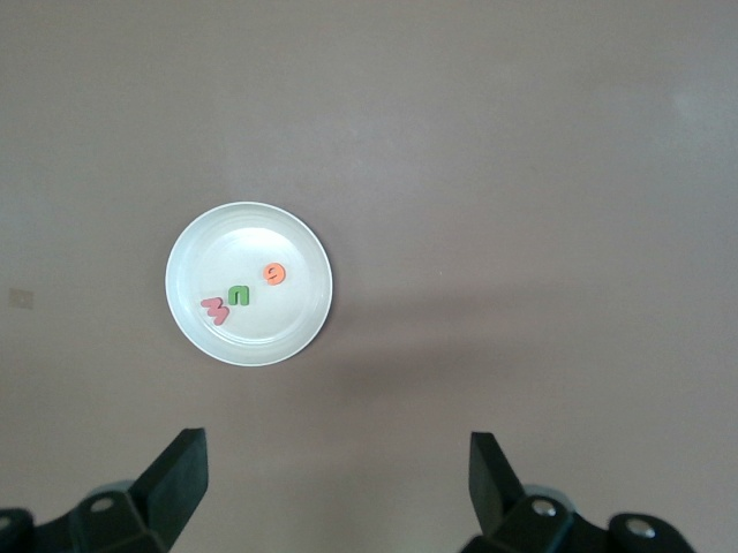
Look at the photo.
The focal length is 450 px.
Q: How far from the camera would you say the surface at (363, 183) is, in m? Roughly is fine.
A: It's roughly 0.54 meters from the lens.
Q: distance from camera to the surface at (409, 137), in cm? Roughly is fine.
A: Approximately 53 centimeters.
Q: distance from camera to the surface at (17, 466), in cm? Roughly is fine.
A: 58 centimeters, roughly.
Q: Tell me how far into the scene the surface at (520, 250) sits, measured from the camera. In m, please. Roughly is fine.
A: Maybe 0.55 meters.
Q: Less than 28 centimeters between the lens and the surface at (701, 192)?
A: No
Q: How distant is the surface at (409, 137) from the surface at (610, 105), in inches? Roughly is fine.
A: The distance is about 10 inches.
